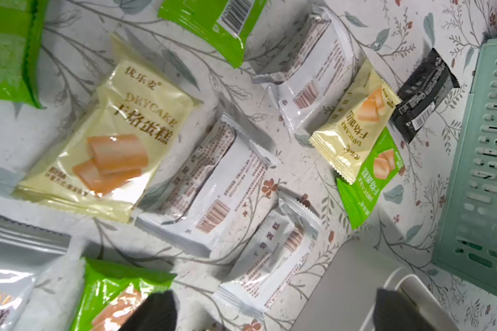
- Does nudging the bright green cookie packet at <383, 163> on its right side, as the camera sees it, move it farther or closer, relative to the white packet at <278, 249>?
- closer
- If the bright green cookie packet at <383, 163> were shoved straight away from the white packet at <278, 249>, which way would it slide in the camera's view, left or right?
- right
